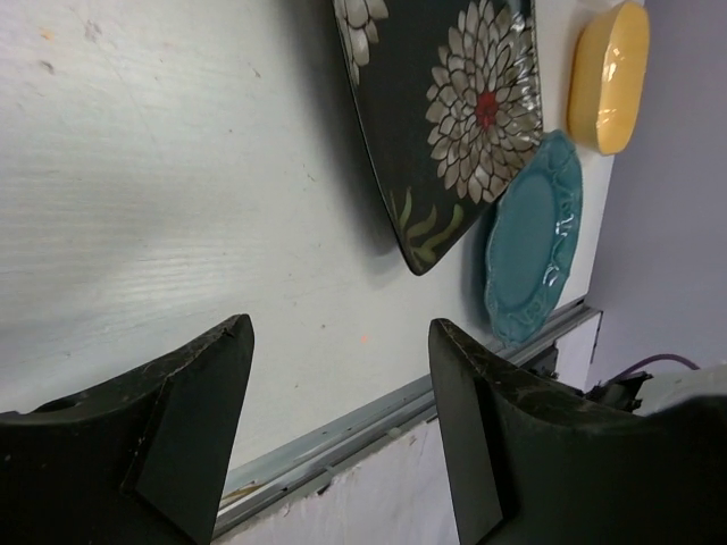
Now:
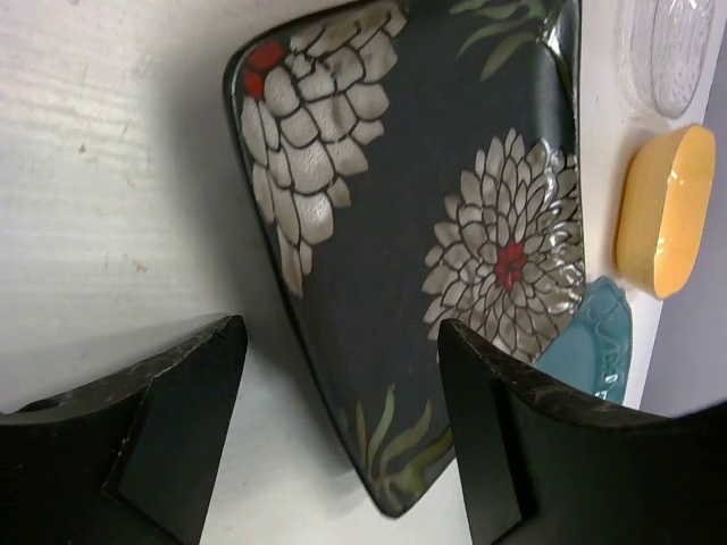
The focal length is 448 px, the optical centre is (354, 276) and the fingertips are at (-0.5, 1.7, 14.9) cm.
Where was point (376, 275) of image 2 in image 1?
[395, 99]
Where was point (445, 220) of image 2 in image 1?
[439, 65]
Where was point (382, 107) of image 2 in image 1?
out of view
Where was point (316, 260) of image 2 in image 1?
[361, 77]
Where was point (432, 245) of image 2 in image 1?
[430, 84]
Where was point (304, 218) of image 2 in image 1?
[353, 45]
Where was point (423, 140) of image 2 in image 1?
out of view
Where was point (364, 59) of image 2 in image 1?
out of view
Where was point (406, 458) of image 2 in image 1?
[422, 239]
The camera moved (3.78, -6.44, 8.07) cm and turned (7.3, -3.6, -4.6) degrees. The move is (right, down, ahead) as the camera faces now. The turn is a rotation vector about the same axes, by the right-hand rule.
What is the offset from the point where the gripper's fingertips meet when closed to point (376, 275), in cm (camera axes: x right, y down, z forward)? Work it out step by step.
Same point in image 1: (395, 99)
Lens distortion: small
Corrected for the turn = (395, 99) rotated by (-7.3, 3.6, 4.6) degrees = (433, 166)
Disparity in y = 166 - 275 = -109 px
Pixels from centre = 166 - 276 = -110 px
Depth = (focal length · move down - pixels from centre · move ahead) / disparity = (448 · (-6.44) - (-110) · 8.07) / (-109) = (-2885.12 - (-887.7)) / (-109) = -1997.42 / (-109) = 18.3 cm
Right of the camera = (x - centre x) · depth / focal length = (376 - 354) · 18.3 / 448 = 0.9 cm
Down from the camera = (y - centre y) · depth / focal length = (275 - 276) · 18.3 / 448 = 0.0 cm
Offset = (right, down, depth) - fingertips = (0.9, 0.0, 18.3) - (-0.5, 1.7, 14.9) = (1.4, -1.7, 3.4) cm
If I closed now, would that point be between the fingertips? no
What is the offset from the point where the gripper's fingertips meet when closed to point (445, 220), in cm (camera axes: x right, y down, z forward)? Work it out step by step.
Same point in image 1: (439, 65)
Lens distortion: small
Corrected for the turn = (439, 65) rotated by (-7.3, 3.6, 4.6) degrees = (478, 137)
Disparity in y = 137 - 220 = -83 px
Pixels from centre = 137 - 276 = -139 px
Depth = (focal length · move down - pixels from centre · move ahead) / disparity = (448 · (-6.44) - (-139) · 8.07) / (-83) = (-2885.12 - (-1121.73)) / (-83) = -1763.39 / (-83) = 21.2 cm
Right of the camera = (x - centre x) · depth / focal length = (445 - 354) · 21.2 / 448 = 4.3 cm
Down from the camera = (y - centre y) · depth / focal length = (220 - 276) · 21.2 / 448 = -2.6 cm
Offset = (right, down, depth) - fingertips = (4.3, -2.6, 21.2) - (-0.5, 1.7, 14.9) = (4.8, -4.3, 6.3) cm
If I closed now, would that point be between the fingertips? no
